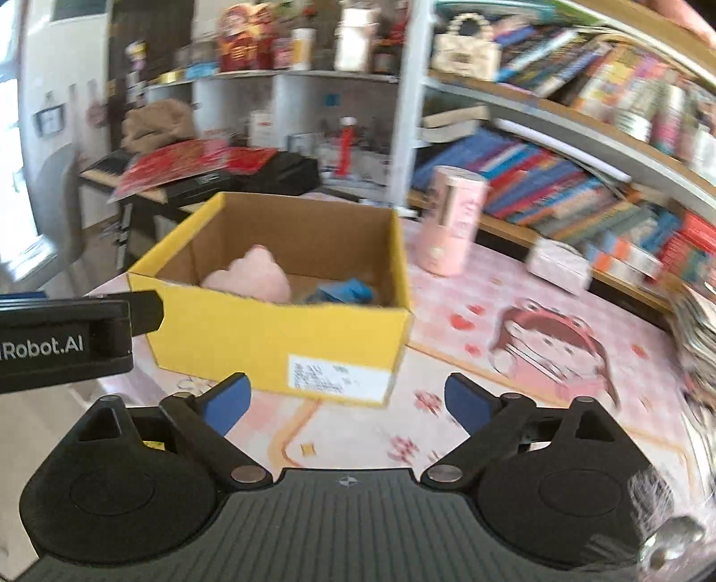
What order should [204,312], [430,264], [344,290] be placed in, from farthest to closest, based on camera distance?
[430,264], [344,290], [204,312]

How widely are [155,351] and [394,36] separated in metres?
0.80

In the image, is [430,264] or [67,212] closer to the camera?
[430,264]

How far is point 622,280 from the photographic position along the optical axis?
20.51 inches

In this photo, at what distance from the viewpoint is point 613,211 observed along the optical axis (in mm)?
517

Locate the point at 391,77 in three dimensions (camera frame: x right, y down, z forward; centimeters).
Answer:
(10.1, -48.8, 62.0)

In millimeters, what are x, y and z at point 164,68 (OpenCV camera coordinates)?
(-948, -1198, 1242)

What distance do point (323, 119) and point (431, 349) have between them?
0.81 m

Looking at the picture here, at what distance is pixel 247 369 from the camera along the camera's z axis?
11.22 inches

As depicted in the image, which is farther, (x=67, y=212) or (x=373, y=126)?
(x=67, y=212)

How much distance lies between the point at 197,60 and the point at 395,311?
119.4cm

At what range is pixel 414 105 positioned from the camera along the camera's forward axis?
1.901 ft

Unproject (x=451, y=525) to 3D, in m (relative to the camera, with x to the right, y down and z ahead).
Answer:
(0.017, 0.037, 0.043)

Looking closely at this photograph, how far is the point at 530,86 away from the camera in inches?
19.43

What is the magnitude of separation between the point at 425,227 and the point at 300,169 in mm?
393

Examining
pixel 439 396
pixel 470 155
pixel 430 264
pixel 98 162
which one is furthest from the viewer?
pixel 98 162

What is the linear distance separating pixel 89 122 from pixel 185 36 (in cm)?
118.7

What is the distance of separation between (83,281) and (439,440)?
2.01 metres

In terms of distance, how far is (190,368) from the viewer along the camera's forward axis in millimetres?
295

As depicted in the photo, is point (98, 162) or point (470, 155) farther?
point (98, 162)

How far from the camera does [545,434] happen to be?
75mm

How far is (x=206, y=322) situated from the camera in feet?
0.84

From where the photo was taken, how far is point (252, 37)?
0.72 meters
